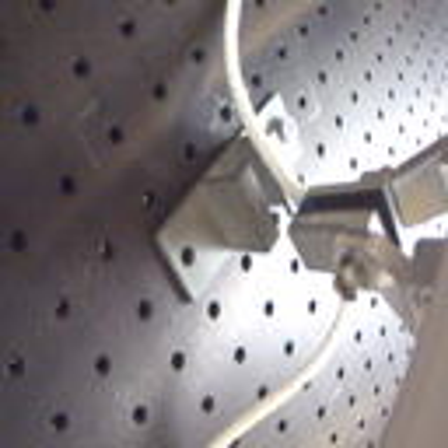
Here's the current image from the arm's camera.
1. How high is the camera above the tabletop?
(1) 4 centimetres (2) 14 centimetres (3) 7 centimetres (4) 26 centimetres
(2) 14 centimetres
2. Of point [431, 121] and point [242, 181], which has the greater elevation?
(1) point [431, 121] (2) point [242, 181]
(2) point [242, 181]
